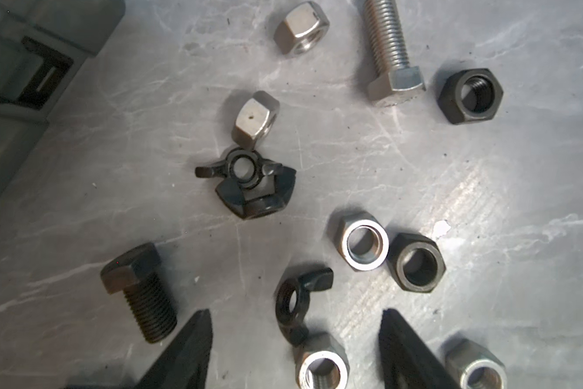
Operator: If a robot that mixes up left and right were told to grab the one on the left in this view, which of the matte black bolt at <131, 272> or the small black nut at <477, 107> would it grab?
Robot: the small black nut
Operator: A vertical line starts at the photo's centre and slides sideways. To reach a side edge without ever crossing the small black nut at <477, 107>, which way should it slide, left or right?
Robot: left
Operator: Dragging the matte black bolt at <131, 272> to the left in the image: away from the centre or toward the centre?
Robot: away from the centre
